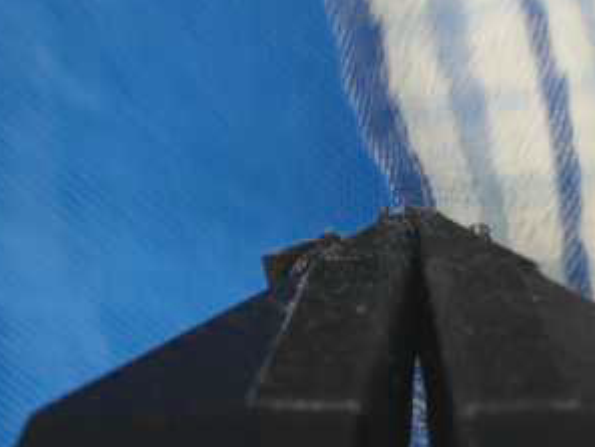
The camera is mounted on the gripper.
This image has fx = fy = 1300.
<question>Between pixel (247, 329) and pixel (333, 43), what's the distance?
(A) 144 mm
(B) 100 mm</question>
<answer>B</answer>
<question>Tell me the distance between the camera and pixel (247, 329).
(A) 507 mm
(B) 109 mm
(C) 182 mm
(D) 304 mm</question>
<answer>B</answer>
<question>Find the distance between pixel (363, 193) and the camera.
(A) 204 mm
(B) 306 mm
(C) 686 mm
(D) 458 mm</question>
<answer>A</answer>
<question>Please determine how far apart pixel (363, 193) and pixel (321, 127) are. (in millimeters)</question>
<answer>12 mm</answer>
<question>Estimate depth: pixel (531, 21).
(A) 267 mm
(B) 183 mm
(C) 388 mm</question>
<answer>B</answer>
<question>What's the depth to pixel (321, 127)?
(A) 374 mm
(B) 111 mm
(C) 204 mm</question>
<answer>C</answer>
<question>Camera-to-pixel (405, 103) range?
(A) 195 mm
(B) 357 mm
(C) 106 mm
(D) 654 mm</question>
<answer>A</answer>
